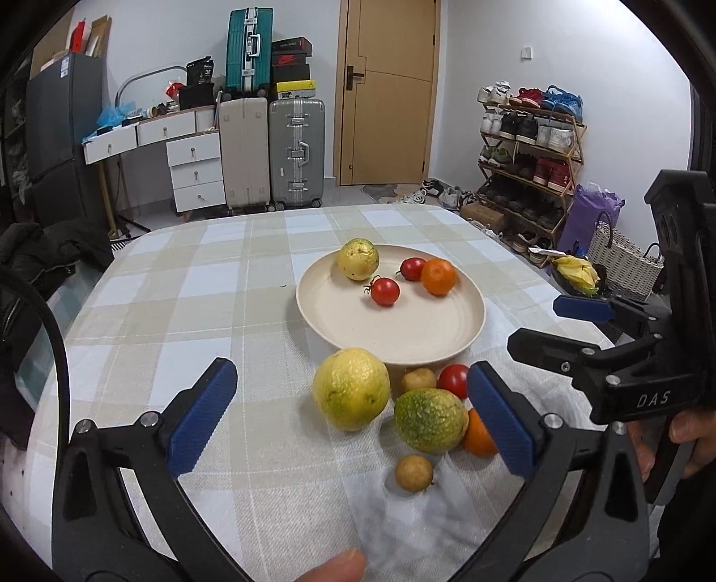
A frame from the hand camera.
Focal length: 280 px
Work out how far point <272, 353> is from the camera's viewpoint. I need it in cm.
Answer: 23.8cm
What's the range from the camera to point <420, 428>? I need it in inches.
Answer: 5.8in
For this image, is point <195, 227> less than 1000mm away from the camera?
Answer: Yes
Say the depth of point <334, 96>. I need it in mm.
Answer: 1844mm
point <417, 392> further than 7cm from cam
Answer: Yes
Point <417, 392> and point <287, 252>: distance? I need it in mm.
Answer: 286mm
